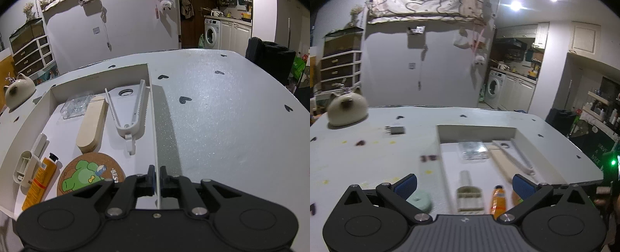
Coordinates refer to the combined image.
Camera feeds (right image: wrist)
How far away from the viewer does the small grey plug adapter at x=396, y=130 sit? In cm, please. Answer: 39.8
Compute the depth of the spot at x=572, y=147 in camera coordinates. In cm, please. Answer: 55.0
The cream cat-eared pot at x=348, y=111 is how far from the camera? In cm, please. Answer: 36.4
